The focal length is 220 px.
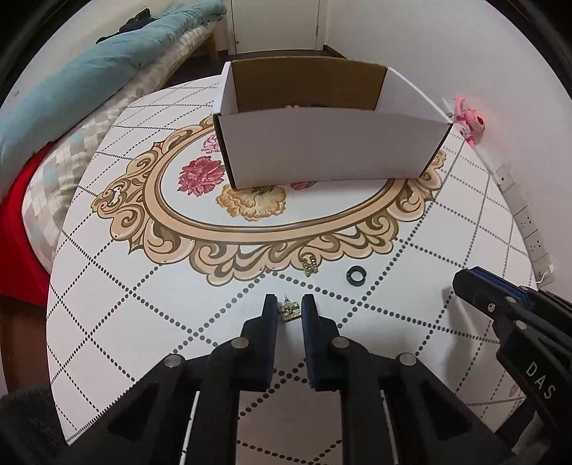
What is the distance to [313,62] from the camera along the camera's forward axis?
0.543 feet

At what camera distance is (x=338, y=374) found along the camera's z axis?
64 millimetres

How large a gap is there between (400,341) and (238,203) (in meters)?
0.152

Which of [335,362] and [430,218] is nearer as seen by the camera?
[335,362]

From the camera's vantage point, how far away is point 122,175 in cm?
18.0

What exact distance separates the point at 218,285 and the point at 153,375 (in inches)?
3.29

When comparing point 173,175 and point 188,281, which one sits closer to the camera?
point 188,281

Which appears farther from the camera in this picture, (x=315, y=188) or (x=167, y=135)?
(x=167, y=135)

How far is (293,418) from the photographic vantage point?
9.9cm

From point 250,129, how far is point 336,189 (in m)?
0.084

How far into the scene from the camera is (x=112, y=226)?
0.499 feet

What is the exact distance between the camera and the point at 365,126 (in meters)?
0.124

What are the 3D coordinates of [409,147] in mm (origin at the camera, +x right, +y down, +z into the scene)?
(97, -76, 143)

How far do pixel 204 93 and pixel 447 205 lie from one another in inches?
13.40

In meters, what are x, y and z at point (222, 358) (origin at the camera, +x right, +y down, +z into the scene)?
(-0.022, 0.039, 0.064)

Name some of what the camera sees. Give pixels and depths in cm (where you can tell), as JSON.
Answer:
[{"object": "open white box", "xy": [329, 150], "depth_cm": 14.3}, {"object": "gold earring", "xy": [289, 312], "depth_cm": 12.8}, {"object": "black ring", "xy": [356, 275]}, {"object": "oval table", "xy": [107, 322], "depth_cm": 11.6}]

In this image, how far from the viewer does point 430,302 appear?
0.427ft

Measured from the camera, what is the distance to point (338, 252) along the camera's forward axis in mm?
146
